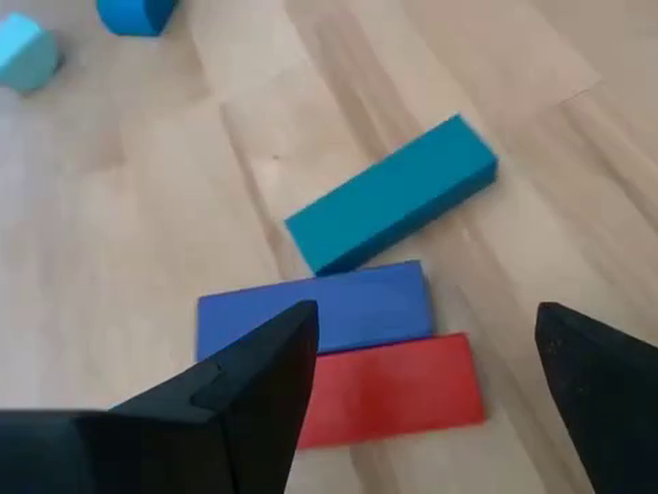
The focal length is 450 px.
<question>State whether the fingertips appear to the right or left of the light blue cube at (15, 56) in the image.</question>
<answer>Right.</answer>
<question>Gripper should approach the light blue cube at (15, 56). Up or down in the image?</question>
<answer>Up.</answer>
<question>Please say whether the light blue cube at (15, 56) appears left or right of the blue block at (405, 191) in the photo.</question>
<answer>Left.</answer>
<question>So the gripper's too close to the red bar — which way should it move in the image, up or down?</question>
<answer>Up.</answer>
<question>hey, quick one: if someone slid the red bar over to the light blue cube at (15, 56), would it be getting closer to the camera or farther from it?</question>
<answer>Farther.</answer>
<question>Is the blue block at (405, 191) at a smaller or larger distance from the camera than the light blue cube at (15, 56)? Say closer or farther.</question>
<answer>Closer.</answer>
